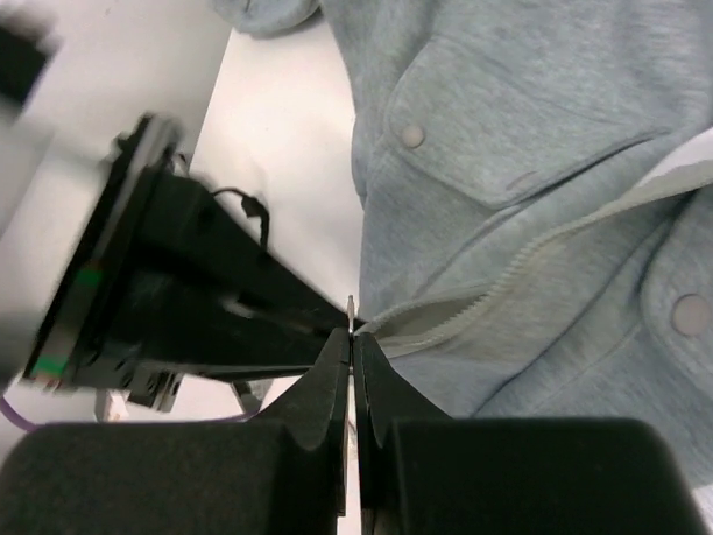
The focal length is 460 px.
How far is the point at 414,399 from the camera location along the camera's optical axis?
8.8 cm

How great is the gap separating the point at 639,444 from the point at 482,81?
10.74 inches

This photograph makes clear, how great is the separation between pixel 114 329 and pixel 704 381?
0.677ft

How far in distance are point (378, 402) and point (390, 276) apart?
0.218 m

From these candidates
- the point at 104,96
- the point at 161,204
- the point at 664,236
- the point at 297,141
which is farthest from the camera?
the point at 104,96

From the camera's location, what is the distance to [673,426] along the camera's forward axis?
0.185 meters

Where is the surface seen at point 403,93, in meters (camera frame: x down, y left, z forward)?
(-0.112, -0.030, 0.295)

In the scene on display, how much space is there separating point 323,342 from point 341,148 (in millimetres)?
293

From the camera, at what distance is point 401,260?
299mm

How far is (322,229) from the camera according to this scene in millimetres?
441

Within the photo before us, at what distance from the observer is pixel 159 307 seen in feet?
0.392

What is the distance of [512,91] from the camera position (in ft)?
0.860

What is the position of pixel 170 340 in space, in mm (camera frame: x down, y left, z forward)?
(20, 50, 123)

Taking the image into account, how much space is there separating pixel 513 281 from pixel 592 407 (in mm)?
69

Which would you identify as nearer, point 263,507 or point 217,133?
point 263,507

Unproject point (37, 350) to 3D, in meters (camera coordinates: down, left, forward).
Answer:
(0.021, 0.081, 0.116)

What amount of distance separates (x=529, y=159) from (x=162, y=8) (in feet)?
1.959

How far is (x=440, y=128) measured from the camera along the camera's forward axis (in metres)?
0.286

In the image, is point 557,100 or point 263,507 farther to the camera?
point 557,100

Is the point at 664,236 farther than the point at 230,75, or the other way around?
the point at 230,75

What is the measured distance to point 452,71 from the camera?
27.8cm

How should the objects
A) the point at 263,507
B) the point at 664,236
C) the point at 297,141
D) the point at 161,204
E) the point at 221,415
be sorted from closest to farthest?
the point at 263,507 < the point at 161,204 < the point at 664,236 < the point at 297,141 < the point at 221,415

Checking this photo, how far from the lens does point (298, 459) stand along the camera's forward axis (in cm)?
4.2
